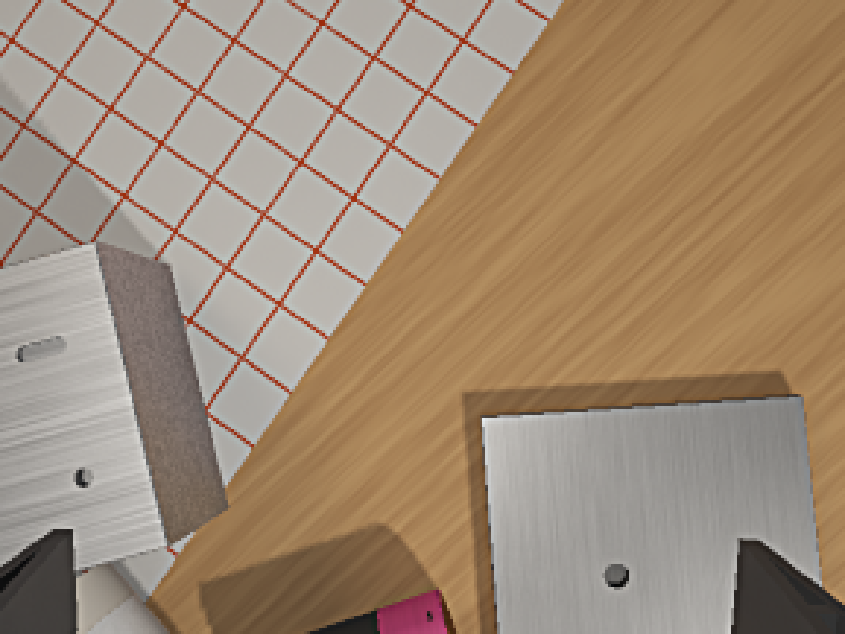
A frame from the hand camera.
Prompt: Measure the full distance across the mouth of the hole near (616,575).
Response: About 8mm

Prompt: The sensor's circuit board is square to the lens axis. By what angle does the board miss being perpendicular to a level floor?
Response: About 87 degrees

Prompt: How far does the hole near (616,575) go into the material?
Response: About 7mm

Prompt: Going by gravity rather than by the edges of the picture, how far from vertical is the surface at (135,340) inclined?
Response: About 0 degrees

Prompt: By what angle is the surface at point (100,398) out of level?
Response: About 0 degrees

